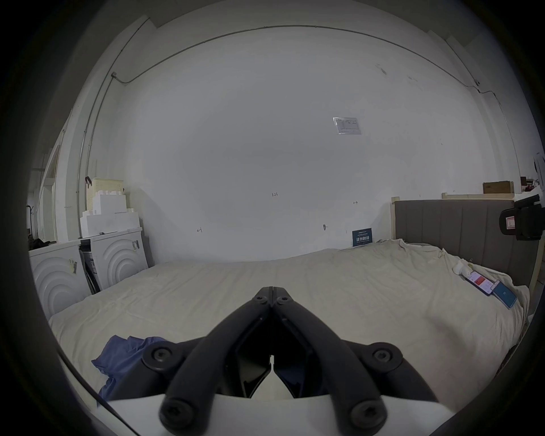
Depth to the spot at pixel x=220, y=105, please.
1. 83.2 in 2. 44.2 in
2
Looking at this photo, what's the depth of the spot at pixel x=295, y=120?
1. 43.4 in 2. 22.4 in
1
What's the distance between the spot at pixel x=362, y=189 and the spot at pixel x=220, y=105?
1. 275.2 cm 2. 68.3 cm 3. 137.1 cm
3
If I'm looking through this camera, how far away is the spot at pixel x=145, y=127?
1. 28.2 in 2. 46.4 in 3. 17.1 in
2
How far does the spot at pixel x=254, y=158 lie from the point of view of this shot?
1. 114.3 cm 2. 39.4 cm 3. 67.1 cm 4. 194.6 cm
1
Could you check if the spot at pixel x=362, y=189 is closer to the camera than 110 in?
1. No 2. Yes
2
